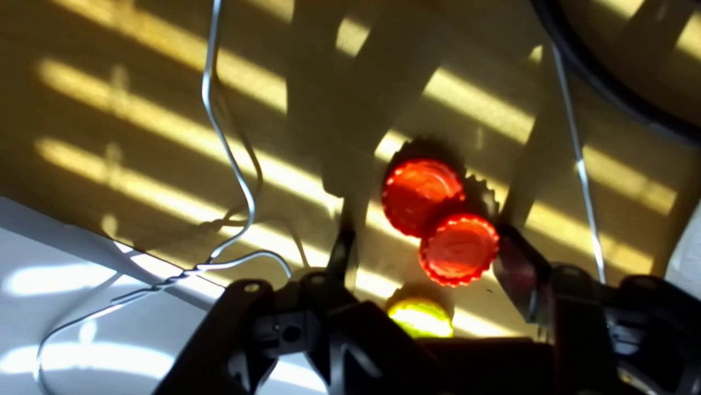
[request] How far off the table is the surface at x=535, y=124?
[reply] 0.0 in
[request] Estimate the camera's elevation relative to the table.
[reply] 5.9 in
